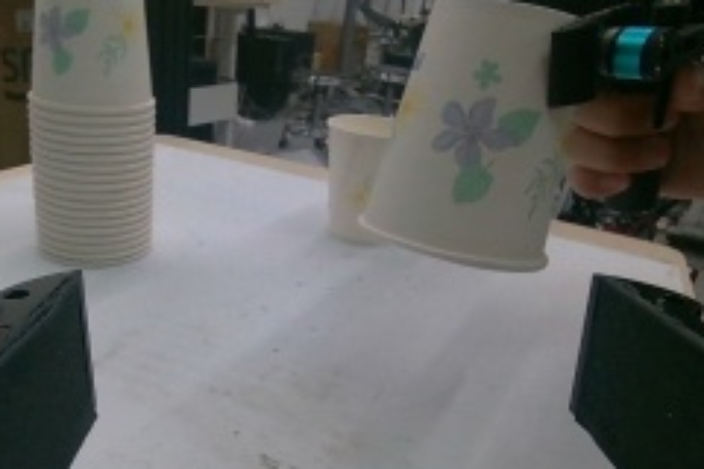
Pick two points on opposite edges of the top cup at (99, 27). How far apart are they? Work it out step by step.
Physical size ≈ 5.7 cm
Endpoints: (36, 27), (145, 27)
Size in the image = 145 − 36 = 109 px
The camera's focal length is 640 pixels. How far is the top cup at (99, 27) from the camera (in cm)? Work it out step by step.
Depth = focal length × physical size / size in the image = 640 × 5.7 / 109 = 33.5 cm
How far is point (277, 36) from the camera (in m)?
3.575
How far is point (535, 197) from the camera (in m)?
0.209
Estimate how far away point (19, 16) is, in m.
2.354
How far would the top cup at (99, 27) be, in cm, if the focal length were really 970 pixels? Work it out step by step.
Depth = focal length × physical size / size in the image = 970 × 5.7 / 109 = 50.7 cm
